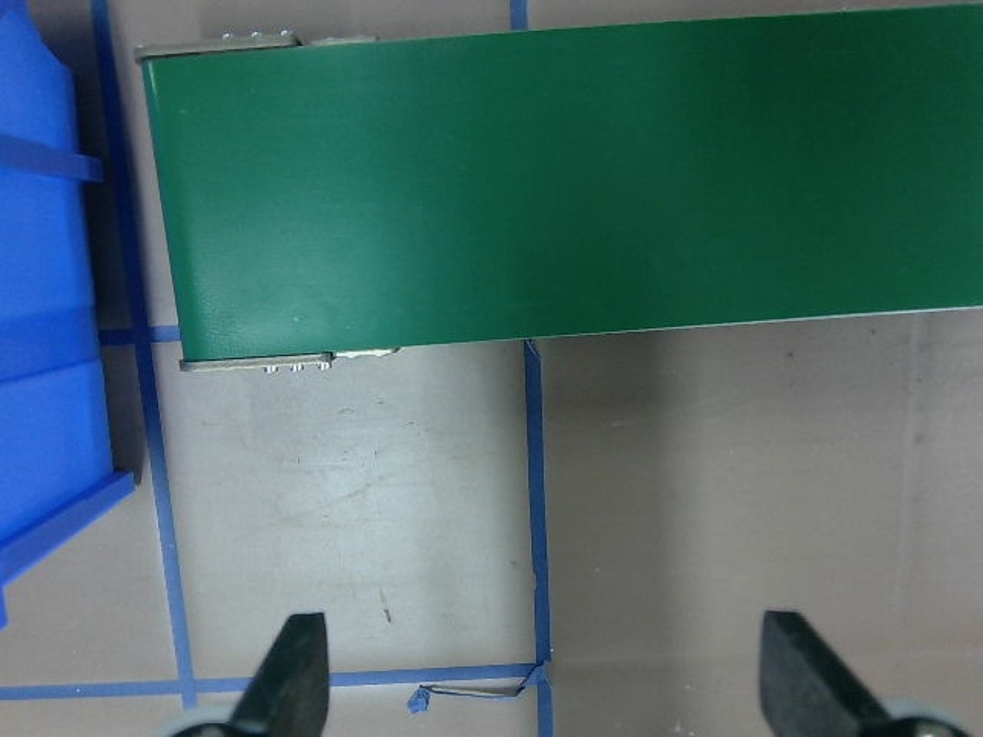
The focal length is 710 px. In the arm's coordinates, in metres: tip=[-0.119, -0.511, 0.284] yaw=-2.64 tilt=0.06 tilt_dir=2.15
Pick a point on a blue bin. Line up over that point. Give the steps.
Blue bin: pixel (59, 482)
Spot straight below the gripper: (513, 389)
Gap right in the picture: about -0.247 m
Gap up in the picture: about -0.036 m
Picture right, in the arm's axes = (cos(yaw), sin(yaw)) = (cos(-2.64), sin(-2.64)) = (-0.877, -0.481)
Picture up, in the arm's axes = (-sin(yaw), cos(yaw)) = (0.481, -0.877)
Move = gap right * picture right + gap up * picture up = -0.247 * (-0.877, -0.481) + (-0.036) * (0.481, -0.877) = (0.199, 0.150) m
Target = tip + move = (-0.119, -0.511) + (0.199, 0.150) = (0.080, -0.361) m
Length of the move = sqrt(0.199^2 + 0.150^2) = 0.249 m
Already lined up (within 0.02 m)? 0.249 >= 0.02, so no
